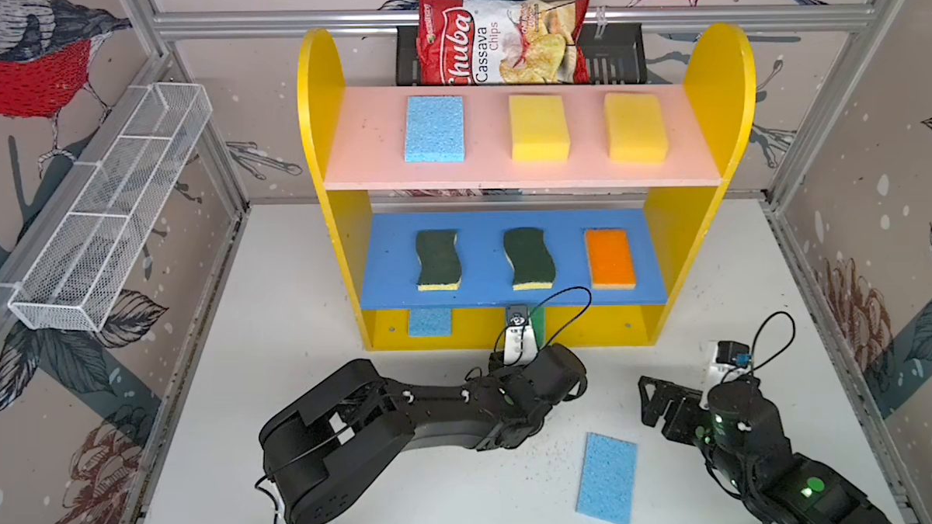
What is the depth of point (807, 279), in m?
1.16
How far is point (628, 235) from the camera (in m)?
0.96
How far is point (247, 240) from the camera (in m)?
1.19
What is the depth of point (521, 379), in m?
0.72
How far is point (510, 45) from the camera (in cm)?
88.8
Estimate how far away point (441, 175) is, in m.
0.70
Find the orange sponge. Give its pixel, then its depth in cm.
(610, 254), 93.3 cm
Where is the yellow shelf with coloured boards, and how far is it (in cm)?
(443, 209), 125.4 cm
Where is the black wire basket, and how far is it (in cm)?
(609, 48), 94.4 cm
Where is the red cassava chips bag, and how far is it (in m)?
(462, 41), 0.890 m
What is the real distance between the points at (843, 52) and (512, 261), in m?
0.70
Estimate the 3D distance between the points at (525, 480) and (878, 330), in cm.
65.3
